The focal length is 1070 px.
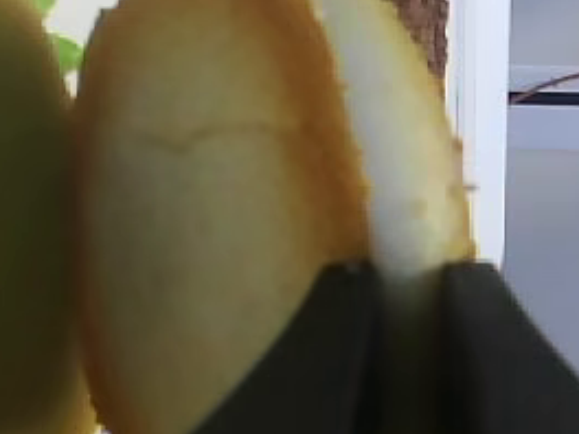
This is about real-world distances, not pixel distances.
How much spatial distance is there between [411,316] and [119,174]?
5.0cm

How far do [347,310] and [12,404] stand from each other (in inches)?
2.91

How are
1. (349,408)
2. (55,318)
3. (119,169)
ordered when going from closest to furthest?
(349,408), (119,169), (55,318)

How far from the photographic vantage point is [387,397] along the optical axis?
4.51 inches

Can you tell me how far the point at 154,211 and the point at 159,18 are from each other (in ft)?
0.08

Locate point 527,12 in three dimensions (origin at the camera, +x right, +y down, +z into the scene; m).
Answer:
(0.335, -0.288, 1.474)

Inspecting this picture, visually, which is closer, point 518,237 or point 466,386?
point 466,386

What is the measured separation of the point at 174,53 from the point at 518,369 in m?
0.07

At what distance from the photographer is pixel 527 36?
1475mm

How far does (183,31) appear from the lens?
0.445 feet

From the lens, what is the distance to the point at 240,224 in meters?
0.13

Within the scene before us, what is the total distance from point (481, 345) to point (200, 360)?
0.05 meters

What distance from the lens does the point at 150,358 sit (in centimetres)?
14.4

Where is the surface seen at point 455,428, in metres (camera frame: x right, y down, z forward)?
(0.015, 0.020, 0.101)

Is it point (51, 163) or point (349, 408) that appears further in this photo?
point (51, 163)

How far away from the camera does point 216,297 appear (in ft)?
0.44

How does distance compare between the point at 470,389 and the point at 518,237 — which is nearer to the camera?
the point at 470,389

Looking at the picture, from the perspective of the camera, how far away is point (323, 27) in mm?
121

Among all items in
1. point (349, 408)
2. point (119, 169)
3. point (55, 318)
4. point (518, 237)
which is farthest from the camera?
point (518, 237)

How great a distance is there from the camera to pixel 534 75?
1.26 metres

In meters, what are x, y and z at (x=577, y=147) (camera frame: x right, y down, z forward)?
(0.346, -0.082, 1.261)

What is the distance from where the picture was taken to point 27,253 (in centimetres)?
16.1

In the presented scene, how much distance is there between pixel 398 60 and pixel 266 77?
1.6cm
